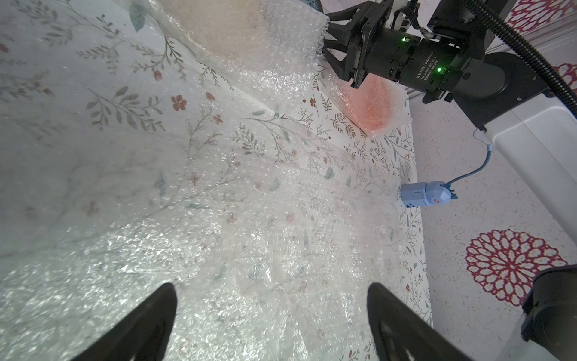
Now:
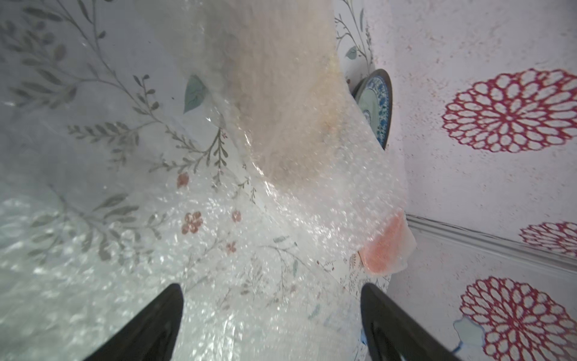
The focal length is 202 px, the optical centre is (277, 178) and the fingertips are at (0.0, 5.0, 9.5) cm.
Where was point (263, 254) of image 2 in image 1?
[248, 124]
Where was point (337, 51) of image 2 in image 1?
out of view
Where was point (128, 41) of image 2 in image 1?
out of view
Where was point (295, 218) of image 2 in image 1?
[252, 79]
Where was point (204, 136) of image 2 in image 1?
[157, 44]
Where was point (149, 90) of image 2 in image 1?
[108, 23]
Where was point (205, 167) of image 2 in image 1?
[169, 65]
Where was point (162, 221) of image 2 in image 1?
[158, 103]
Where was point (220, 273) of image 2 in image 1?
[219, 138]
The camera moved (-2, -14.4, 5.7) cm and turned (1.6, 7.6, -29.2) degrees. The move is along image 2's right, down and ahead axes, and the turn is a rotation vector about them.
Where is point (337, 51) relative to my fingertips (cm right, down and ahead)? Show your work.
In image 1: out of view, so can't triangulate
Estimated depth ≈ 22.1 cm
Right of the camera ≈ 6.6 cm
Down from the camera ≈ -13.1 cm
Offset = (right, down, depth) − fingertips = (6.6, -13.1, 22.1) − (0.0, 5.0, 9.5) = (6.6, -18.1, 12.6) cm
Is that point where the fingertips would close? no
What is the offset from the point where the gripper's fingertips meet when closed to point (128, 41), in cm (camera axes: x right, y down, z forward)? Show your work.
In image 1: out of view, so can't triangulate
Estimated depth ≈ 10.3 cm
Right of the camera ≈ -7.6 cm
Down from the camera ≈ -6.6 cm
Offset = (right, down, depth) − fingertips = (-7.6, -6.6, 10.3) − (0.0, 5.0, 9.5) = (-7.6, -11.6, 0.8) cm
Is that point where the fingertips would close? no
